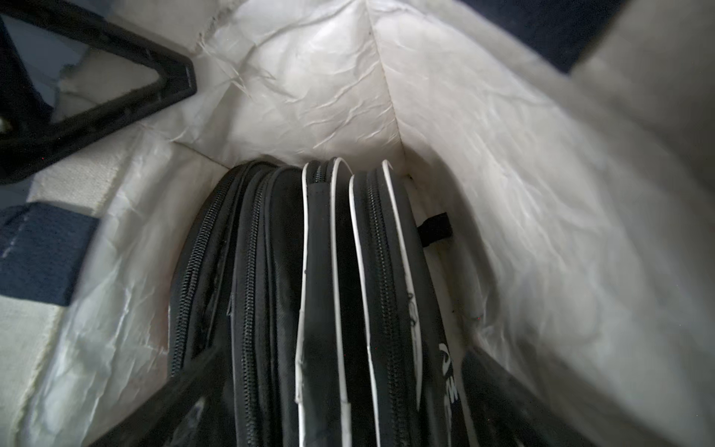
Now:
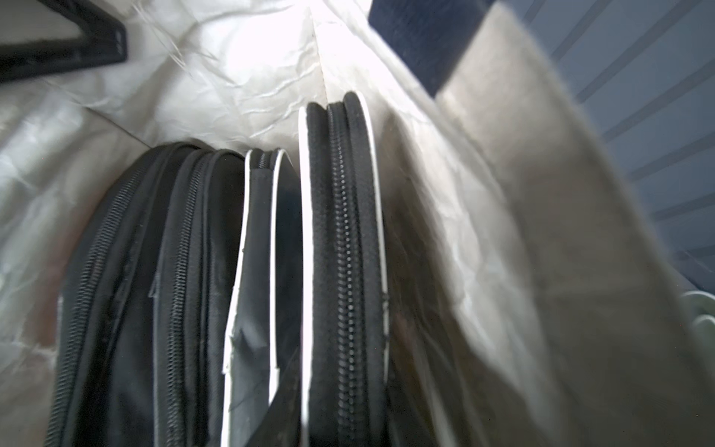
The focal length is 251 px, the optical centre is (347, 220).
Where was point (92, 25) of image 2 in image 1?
[166, 67]
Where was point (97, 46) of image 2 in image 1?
[173, 84]
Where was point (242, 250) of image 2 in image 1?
[305, 272]
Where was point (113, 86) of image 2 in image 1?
[190, 118]
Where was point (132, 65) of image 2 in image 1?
[202, 96]
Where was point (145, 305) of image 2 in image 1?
[227, 319]
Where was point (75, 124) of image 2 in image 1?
[166, 157]
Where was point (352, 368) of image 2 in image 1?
moved
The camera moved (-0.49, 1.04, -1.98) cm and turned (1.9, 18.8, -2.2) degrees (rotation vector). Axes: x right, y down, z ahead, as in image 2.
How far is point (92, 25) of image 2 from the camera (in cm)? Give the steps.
In image 1: (166, 67)
Lens distortion: small, but non-square pixels can throw off triangulation
Estimated depth ~ 10.2 cm
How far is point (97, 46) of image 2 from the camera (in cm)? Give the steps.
In image 1: (173, 84)
Lens distortion: small, but non-square pixels can throw off triangulation
Estimated depth ~ 10.7 cm
